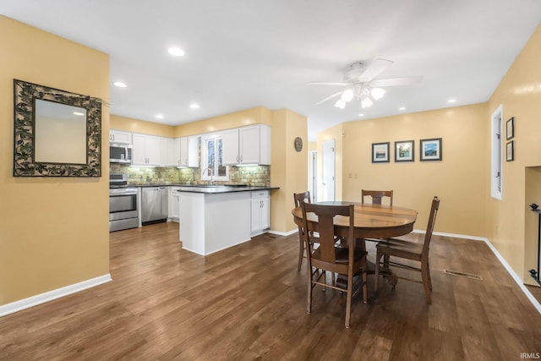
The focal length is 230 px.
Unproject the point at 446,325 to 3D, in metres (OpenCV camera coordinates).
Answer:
(1.42, 1.17, 1.85)

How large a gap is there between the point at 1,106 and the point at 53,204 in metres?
0.92

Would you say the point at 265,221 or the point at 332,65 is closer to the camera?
the point at 332,65

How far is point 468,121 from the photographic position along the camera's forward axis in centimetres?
434

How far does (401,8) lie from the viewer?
1854 mm

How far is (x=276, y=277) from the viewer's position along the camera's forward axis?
2729 millimetres

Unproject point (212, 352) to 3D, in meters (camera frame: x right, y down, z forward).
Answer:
(-0.39, 1.17, 1.56)

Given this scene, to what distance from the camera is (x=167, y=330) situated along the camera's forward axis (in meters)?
1.79

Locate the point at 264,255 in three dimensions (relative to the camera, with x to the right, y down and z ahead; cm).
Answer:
(-10, 113, 346)

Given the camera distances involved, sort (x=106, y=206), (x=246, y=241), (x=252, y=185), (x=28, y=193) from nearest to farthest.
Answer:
(x=28, y=193) < (x=106, y=206) < (x=246, y=241) < (x=252, y=185)

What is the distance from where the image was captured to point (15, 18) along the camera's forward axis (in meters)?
2.02

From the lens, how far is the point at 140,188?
525cm

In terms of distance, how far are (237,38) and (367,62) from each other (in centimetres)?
153

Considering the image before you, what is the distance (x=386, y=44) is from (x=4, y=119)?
142 inches

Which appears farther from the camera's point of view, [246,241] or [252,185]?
[252,185]

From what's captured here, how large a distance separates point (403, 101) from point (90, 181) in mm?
4881

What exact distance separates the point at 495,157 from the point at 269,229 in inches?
162

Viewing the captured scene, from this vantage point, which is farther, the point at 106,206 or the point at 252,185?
the point at 252,185

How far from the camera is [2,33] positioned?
1983 millimetres

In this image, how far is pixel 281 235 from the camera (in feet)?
15.2

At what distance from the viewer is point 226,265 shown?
10.2 ft

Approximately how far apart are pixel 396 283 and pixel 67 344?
9.83ft

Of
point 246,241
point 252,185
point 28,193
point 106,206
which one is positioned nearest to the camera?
point 28,193
